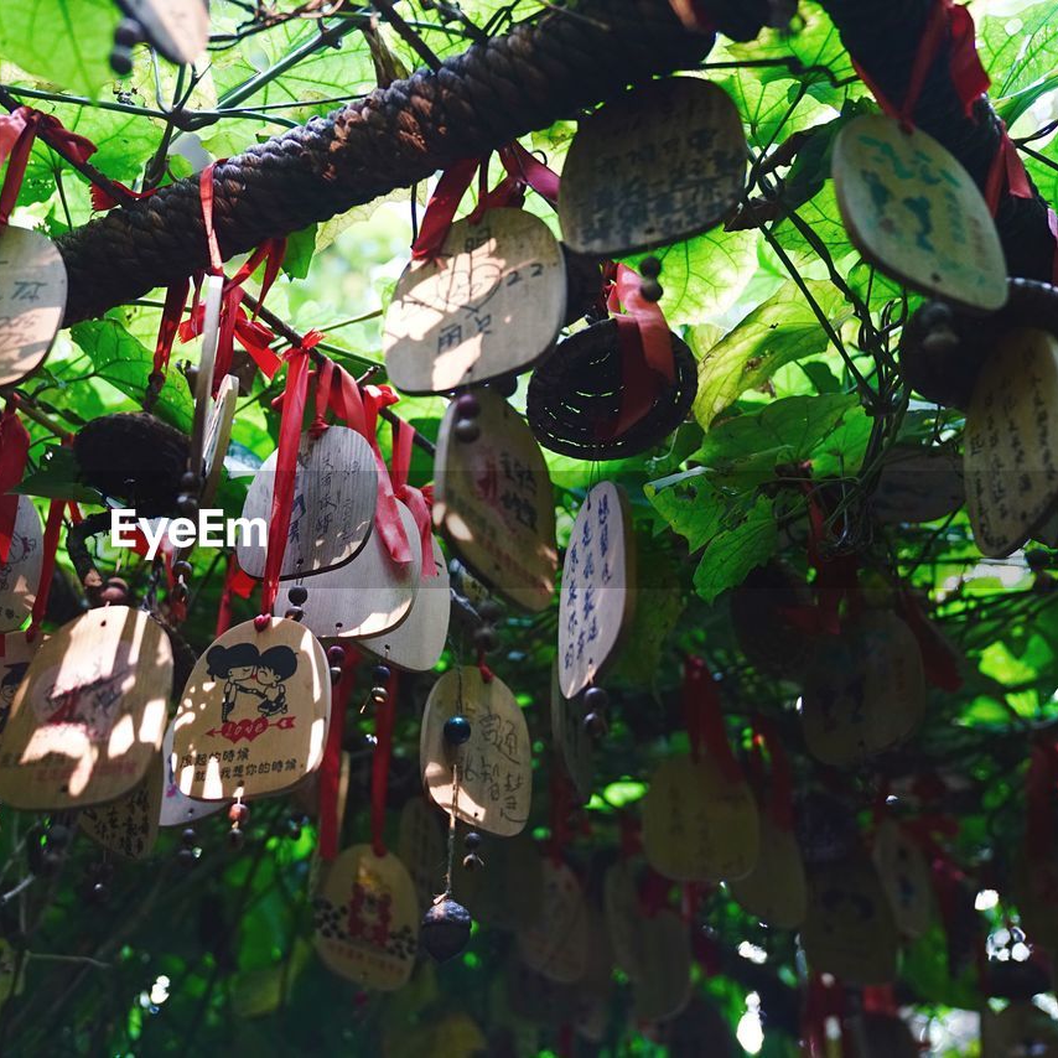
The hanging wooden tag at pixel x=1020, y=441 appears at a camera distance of 86.2 centimetres.
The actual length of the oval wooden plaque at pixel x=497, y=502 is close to 9.1 centimetres.
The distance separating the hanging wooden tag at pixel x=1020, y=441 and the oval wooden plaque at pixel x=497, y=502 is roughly 20.8 centimetres.
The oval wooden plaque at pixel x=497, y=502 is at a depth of 87.9 centimetres.
